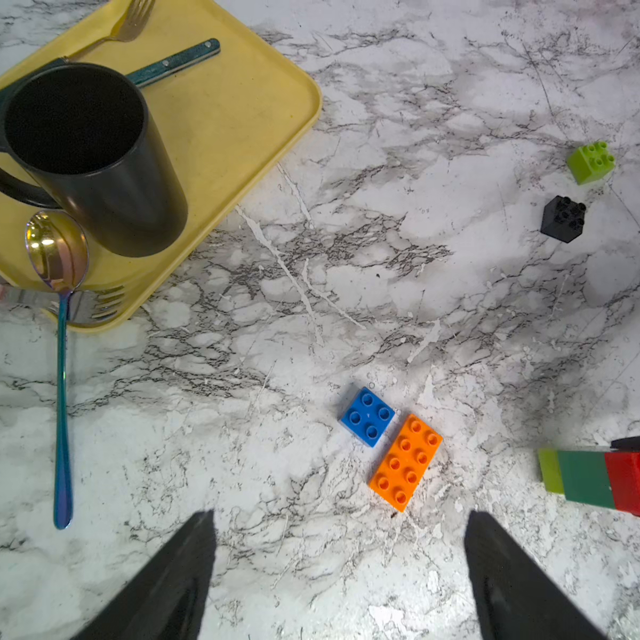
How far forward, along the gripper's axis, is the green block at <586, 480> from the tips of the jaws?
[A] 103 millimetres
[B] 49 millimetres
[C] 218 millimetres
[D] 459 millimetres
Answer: [A]
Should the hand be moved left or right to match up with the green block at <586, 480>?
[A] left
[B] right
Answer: [B]
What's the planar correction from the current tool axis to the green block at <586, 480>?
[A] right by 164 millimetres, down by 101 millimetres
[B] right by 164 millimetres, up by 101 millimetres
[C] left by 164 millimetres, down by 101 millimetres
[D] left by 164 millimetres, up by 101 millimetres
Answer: [A]
